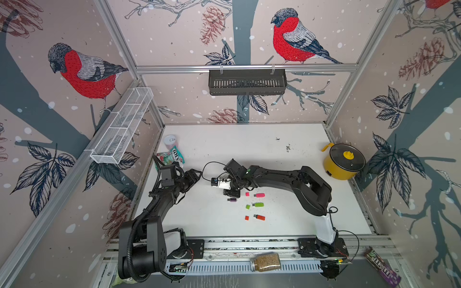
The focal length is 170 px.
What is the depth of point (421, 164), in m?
0.610
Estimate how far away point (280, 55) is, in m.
0.928
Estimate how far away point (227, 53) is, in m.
0.918
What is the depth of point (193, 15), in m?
0.788
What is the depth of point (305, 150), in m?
1.081
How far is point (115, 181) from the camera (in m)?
0.817
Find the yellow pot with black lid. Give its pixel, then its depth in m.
(342, 161), 0.925 m
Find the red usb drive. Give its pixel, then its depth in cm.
(256, 216), 83.3 cm
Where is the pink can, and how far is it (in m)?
(170, 141), 1.075 m
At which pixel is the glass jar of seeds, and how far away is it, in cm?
(266, 262), 67.6 cm
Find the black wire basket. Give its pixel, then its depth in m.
(240, 81), 1.081 m
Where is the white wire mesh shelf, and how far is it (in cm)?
(121, 124), 80.0 cm
